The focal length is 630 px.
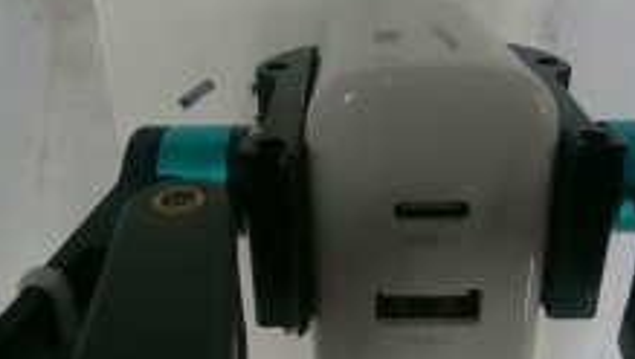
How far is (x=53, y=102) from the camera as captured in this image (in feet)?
0.492

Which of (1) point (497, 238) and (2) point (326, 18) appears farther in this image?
(2) point (326, 18)

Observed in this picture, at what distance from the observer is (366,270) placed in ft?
0.272

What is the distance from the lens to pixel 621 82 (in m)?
0.164

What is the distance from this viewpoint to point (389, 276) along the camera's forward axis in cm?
8.3

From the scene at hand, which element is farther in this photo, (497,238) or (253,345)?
(253,345)

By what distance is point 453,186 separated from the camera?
0.256 feet

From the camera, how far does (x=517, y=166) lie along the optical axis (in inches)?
3.04

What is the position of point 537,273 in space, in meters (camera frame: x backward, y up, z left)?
(-0.083, -0.012, -0.029)

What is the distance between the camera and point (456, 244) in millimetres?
80

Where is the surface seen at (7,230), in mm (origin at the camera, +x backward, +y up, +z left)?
(-157, -12, 74)

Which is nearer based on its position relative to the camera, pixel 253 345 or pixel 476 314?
pixel 476 314

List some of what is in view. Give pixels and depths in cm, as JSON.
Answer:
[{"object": "white USB charger", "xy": [424, 224], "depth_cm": 8.0}]

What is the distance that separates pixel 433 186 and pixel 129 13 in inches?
2.84

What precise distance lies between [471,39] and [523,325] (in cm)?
4.0

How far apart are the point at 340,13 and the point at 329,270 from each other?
5.6cm

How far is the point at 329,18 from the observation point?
12.3 cm

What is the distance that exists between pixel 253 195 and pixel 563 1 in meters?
0.116
